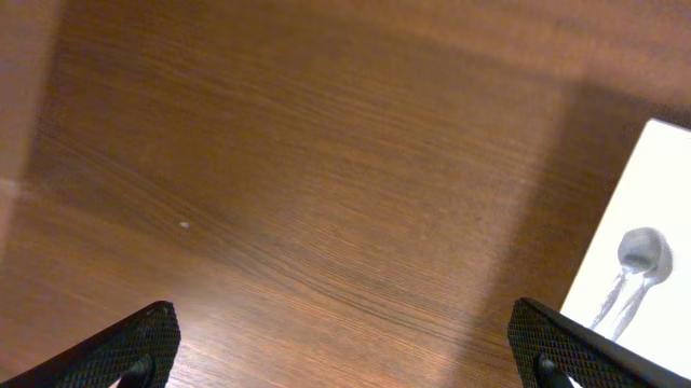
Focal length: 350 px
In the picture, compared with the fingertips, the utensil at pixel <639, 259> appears higher.
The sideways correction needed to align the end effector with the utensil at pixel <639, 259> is 25cm right.
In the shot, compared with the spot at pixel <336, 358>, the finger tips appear higher.
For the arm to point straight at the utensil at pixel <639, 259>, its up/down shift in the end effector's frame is 11cm down.
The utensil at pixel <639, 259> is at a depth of 29cm.
